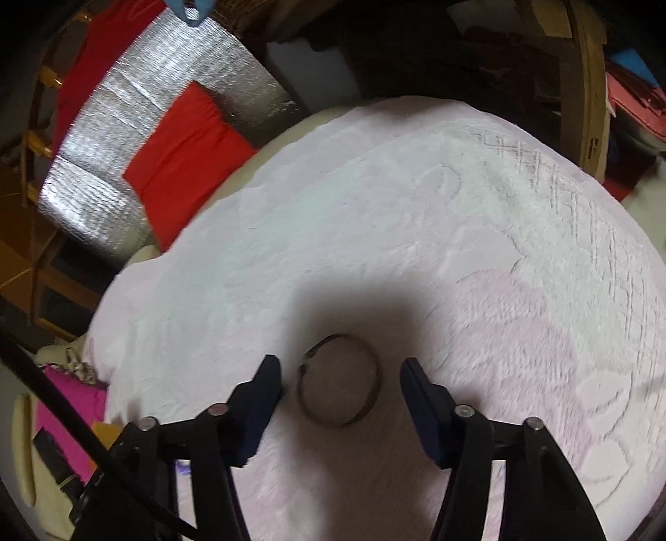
Camera-to-point (351, 115) range, in cm? No need to be exact. Write numbers in words. Answer: thirty-one centimetres
depth of point (428, 494)
In cm, please. No need to be exact. Write numbers in words. Answer: ten centimetres
quick check: point (349, 91) or point (258, 349) closer to cam? Answer: point (258, 349)
So how far away from us is point (309, 83) in this picture, in cm? No need to be exact. Write numbers in words. Answer: sixty-three centimetres
